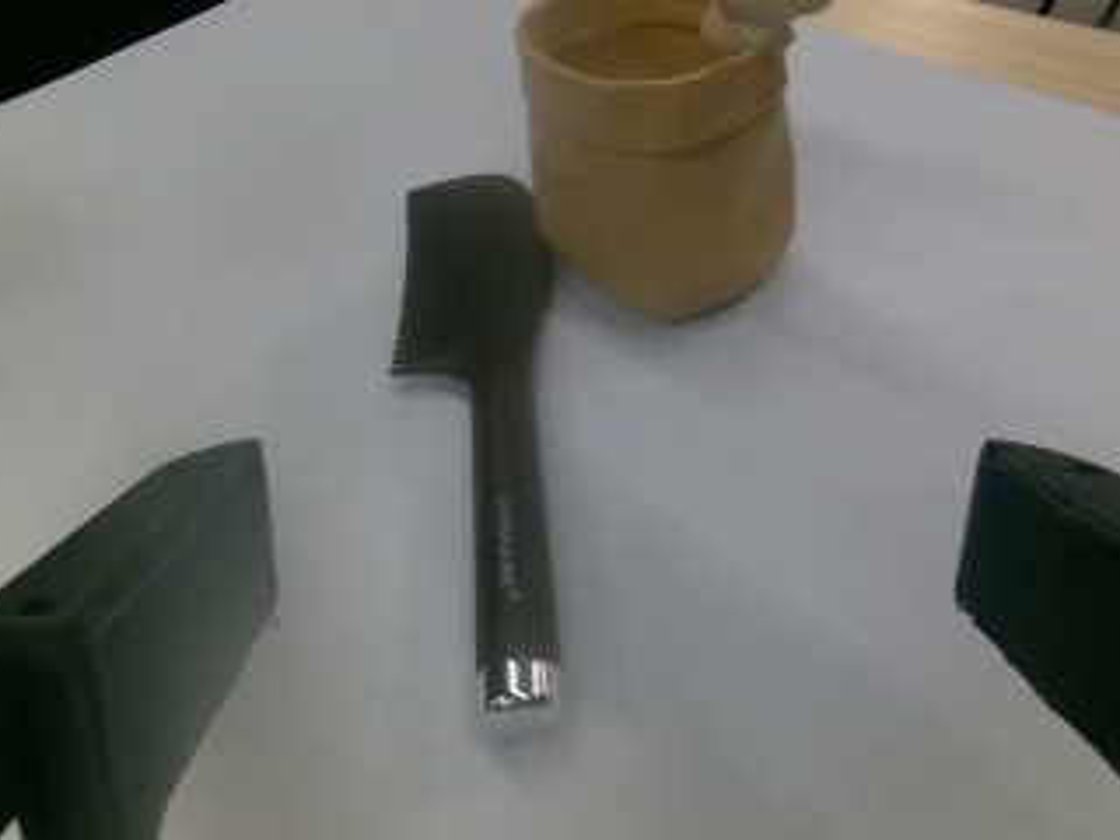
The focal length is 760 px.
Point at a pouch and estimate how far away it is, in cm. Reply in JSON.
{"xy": [663, 159], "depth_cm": 19.9}
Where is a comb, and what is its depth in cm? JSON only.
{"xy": [495, 460], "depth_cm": 19.9}
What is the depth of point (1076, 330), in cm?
21.6
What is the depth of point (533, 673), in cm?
15.8
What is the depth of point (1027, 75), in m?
0.332
